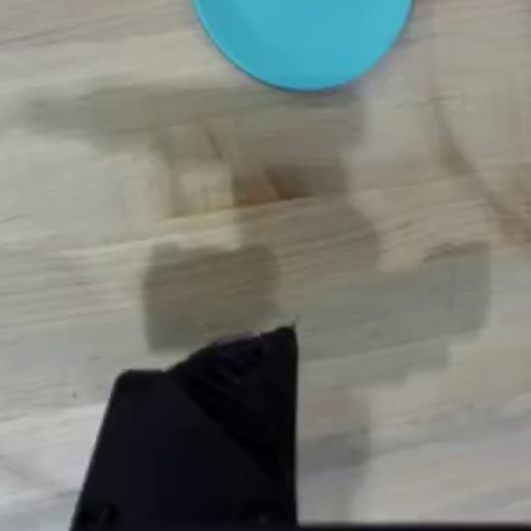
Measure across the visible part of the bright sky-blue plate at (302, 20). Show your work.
Physical size ≈ 10.1 cm
Opposite edges: (204, 30), (401, 30)
Apparent size = 401 - 204 = 197 px
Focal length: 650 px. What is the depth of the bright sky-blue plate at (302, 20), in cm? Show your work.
Depth = focal length * physical size / apparent size = 650 * 10.1 / 197 = 33.3 cm
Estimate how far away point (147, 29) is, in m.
0.321
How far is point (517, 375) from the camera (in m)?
0.391
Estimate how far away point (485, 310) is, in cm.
38.0
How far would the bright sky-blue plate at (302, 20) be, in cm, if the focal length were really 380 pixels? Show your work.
Depth = focal length * physical size / apparent size = 380 * 10.1 / 197 = 19.5 cm
